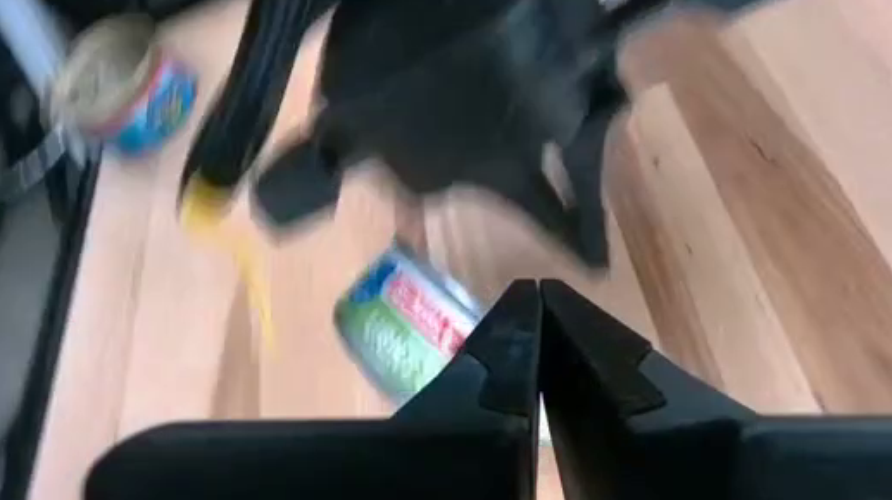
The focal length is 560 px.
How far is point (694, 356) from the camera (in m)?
0.210
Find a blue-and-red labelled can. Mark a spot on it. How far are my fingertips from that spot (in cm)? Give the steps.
Where the fingertips would meet: at (545, 300), depth: about 10.9 cm
Blue-and-red labelled can: at (125, 87), depth: about 34.7 cm
Ahead = object depth - fingertip depth = 34.7 - 10.9 = 23.8 cm
Right of the fingertips: about -24.0 cm
Down from the fingertips: about -9.3 cm
Straight-line distance = sqrt(ahead^2 + right^2 + down^2) = sqrt(23.8^2 + (-24.0)^2 + (-9.3)^2) = 35.1 cm
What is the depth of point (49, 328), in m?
0.321
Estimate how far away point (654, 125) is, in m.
0.261
